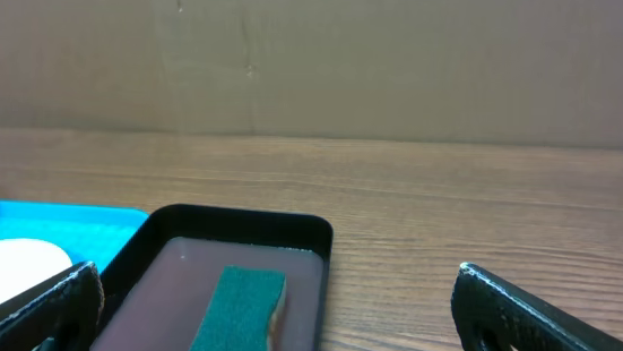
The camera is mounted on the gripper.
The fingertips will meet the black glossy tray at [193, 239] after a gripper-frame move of 9 cm left, 18 cm down and 24 cm forward.
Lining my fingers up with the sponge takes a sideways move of 3 cm left.
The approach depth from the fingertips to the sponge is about 11 cm.
